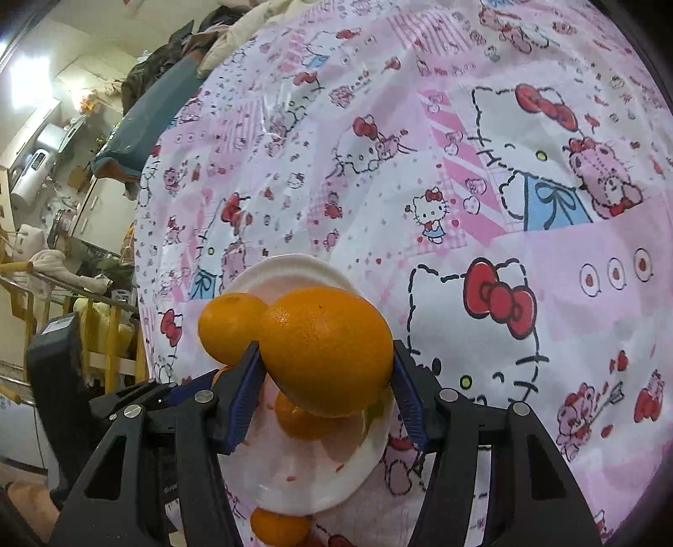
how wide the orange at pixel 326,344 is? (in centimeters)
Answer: 5.3 cm
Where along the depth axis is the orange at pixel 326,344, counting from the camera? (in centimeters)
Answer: 9.1 cm
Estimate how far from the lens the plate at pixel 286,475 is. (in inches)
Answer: 6.1 in
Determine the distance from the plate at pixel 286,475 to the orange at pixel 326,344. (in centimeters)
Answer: 14.2 cm
